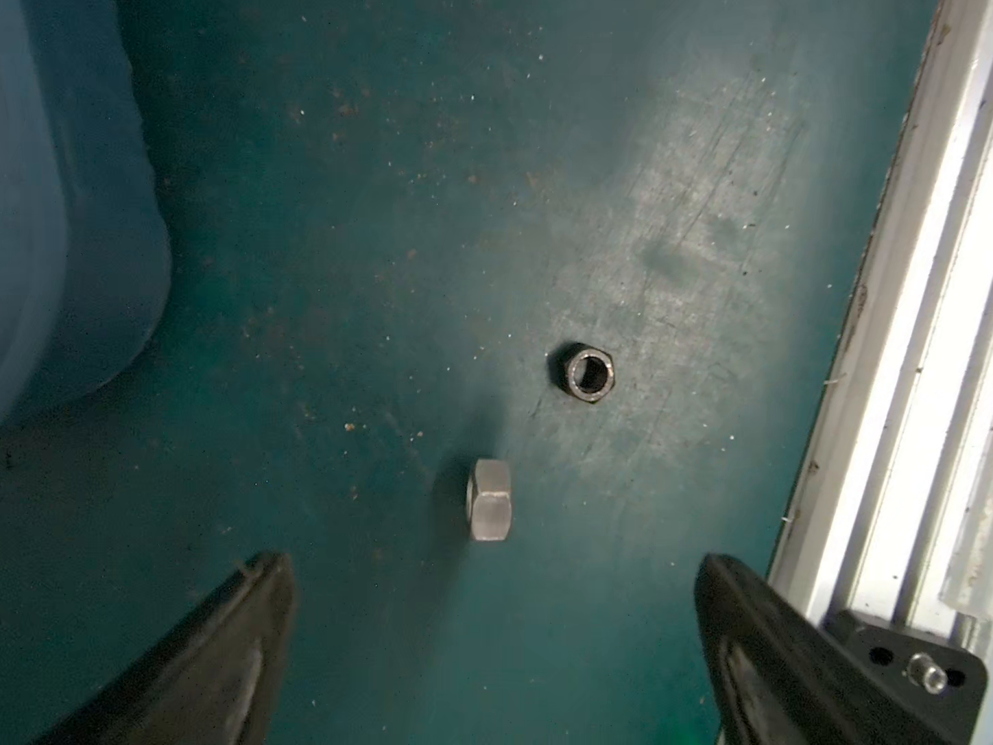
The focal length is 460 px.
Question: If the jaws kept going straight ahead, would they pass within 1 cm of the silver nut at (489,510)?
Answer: no

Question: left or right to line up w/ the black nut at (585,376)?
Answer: right

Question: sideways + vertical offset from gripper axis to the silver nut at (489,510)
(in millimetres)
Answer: left by 2 mm and down by 25 mm

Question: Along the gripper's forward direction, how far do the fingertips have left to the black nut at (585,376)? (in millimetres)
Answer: roughly 78 mm

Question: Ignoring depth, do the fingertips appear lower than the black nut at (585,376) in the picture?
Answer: yes

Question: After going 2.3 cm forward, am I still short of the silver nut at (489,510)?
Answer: yes

